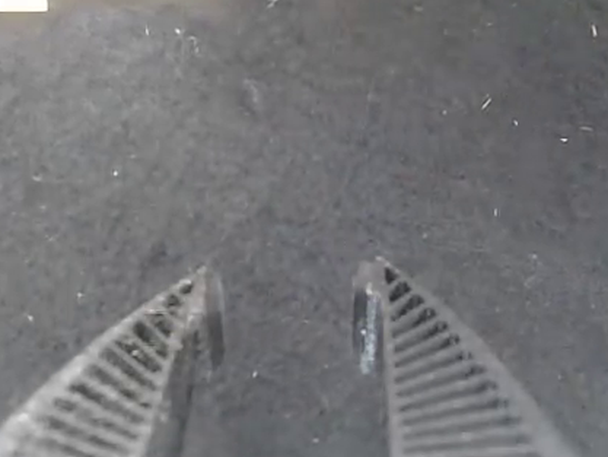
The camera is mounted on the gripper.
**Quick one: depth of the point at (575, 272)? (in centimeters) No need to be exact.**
10 centimeters

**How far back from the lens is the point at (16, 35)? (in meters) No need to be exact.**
0.09 meters

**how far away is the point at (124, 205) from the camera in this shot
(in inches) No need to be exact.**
4 inches

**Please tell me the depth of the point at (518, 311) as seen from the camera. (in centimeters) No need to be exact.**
10 centimeters

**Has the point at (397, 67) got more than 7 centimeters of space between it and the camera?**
yes

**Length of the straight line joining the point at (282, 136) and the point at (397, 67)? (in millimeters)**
22 millimeters

